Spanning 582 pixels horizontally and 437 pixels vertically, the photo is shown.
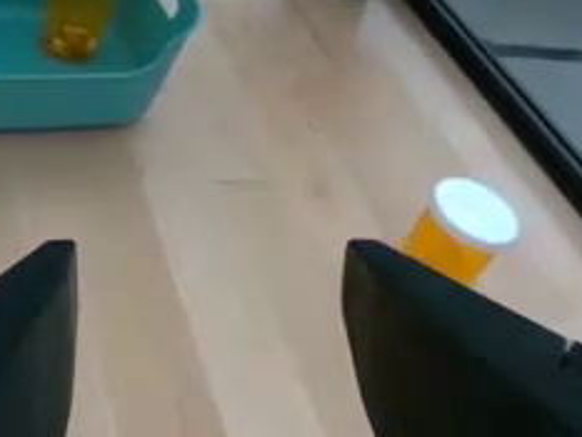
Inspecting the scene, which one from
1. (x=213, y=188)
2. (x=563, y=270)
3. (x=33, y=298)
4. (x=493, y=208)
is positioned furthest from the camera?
(x=563, y=270)

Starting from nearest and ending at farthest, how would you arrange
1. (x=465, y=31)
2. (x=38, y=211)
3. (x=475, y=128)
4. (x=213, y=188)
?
(x=38, y=211), (x=213, y=188), (x=475, y=128), (x=465, y=31)

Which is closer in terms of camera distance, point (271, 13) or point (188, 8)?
point (188, 8)

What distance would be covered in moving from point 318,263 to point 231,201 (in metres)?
0.060

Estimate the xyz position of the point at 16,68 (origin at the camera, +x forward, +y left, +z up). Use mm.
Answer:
(475, 169, 92)

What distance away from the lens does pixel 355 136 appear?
0.557 metres

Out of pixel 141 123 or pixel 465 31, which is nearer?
pixel 141 123

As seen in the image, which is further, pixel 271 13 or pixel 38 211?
pixel 271 13

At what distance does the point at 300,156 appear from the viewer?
20.50 inches

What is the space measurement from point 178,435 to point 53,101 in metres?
0.187

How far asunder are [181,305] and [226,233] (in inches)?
2.37

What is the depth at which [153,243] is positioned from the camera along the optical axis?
424mm

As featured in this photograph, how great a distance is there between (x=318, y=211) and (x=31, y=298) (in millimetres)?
410

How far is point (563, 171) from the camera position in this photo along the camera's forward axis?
1.948 ft

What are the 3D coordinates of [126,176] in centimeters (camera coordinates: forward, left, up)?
(45.0, 9.3, 2.4)

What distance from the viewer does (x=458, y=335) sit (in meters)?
0.082

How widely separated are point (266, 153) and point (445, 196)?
4.81 inches

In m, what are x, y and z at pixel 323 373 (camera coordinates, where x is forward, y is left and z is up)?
(0.410, -0.013, -0.073)

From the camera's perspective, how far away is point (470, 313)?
0.288 ft

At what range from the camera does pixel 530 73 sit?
2512mm

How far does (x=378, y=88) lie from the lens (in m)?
0.608

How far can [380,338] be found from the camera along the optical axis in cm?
9.9
